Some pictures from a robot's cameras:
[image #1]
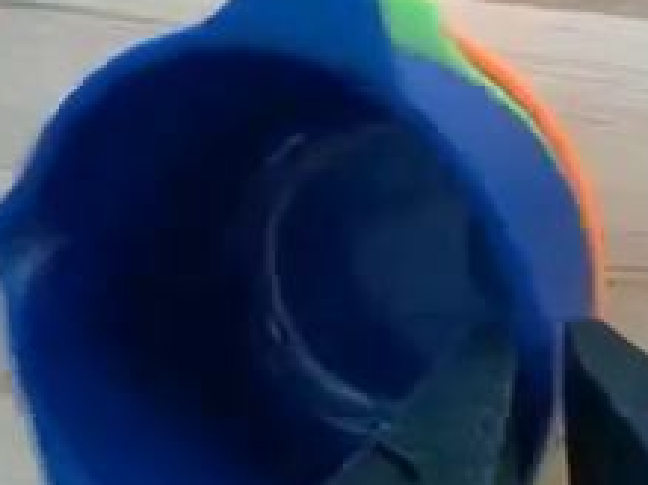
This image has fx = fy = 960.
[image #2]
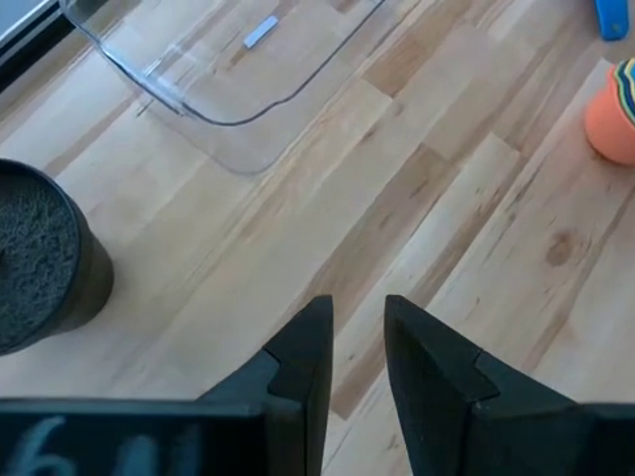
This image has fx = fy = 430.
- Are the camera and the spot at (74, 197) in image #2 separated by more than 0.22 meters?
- yes
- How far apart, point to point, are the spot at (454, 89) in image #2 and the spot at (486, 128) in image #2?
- 0.049 meters
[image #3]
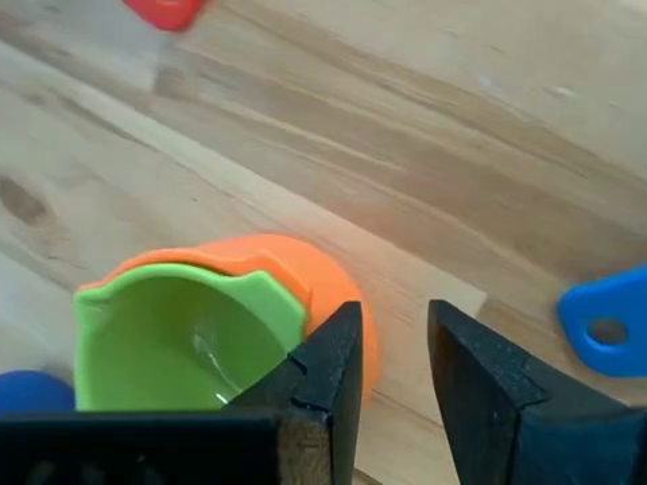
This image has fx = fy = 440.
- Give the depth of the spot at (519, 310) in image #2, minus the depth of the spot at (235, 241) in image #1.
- 0.187 meters
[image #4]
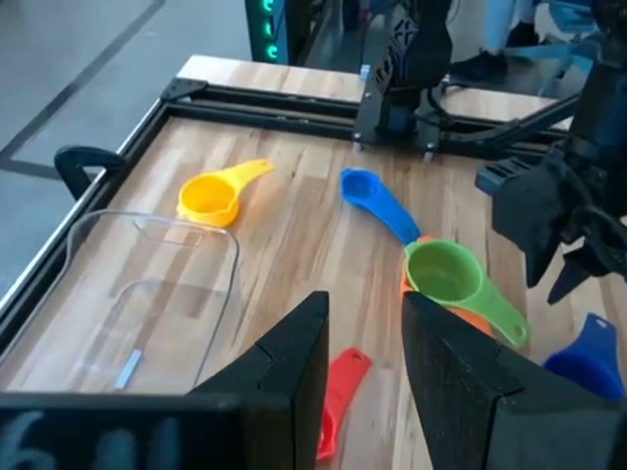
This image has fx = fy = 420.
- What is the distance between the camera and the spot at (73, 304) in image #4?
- 0.484 meters
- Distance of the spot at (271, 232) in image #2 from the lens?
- 0.361 meters
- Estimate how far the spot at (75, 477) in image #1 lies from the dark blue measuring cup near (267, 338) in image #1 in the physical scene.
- 0.045 meters
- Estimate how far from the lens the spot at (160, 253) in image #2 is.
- 0.352 meters
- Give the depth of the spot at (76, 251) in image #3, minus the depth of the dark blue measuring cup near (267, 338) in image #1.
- 0.042 meters
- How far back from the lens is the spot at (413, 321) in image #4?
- 0.093 meters
